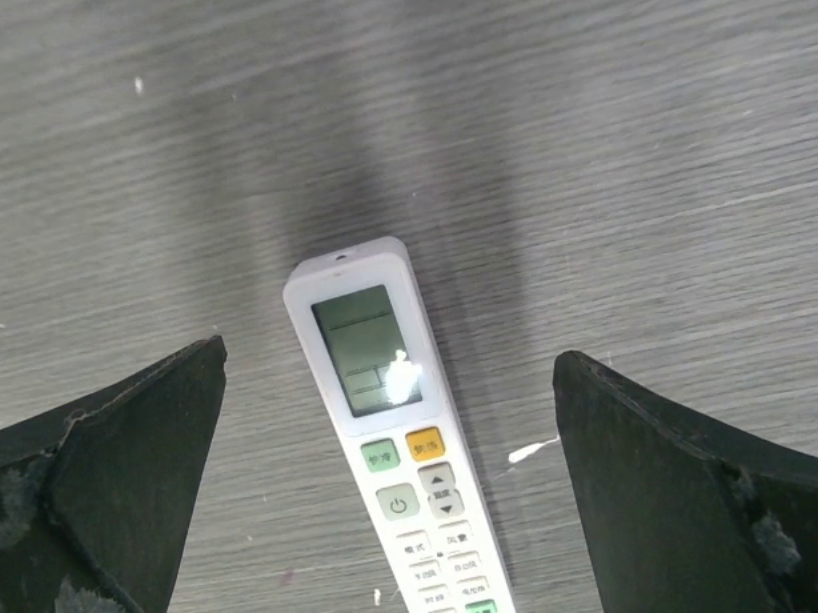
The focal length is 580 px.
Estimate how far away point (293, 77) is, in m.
0.158
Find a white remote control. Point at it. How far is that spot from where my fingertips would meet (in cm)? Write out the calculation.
Where the fingertips would meet: pixel (385, 360), depth ≈ 14.9 cm
White remote control: pixel (353, 299), depth ≈ 15.9 cm
Forward = object depth − fingertip depth = 15.9 − 14.9 = 1.0 cm
Right of the fingertips ≈ -0.9 cm
Down from the fingertips ≈ -1.6 cm
Straight-line distance = √(forward² + right² + down²) = √(1.0² + (-0.9)² + (-1.6)²) = 2.1 cm
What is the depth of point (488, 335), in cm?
18.3
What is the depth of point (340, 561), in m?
0.215
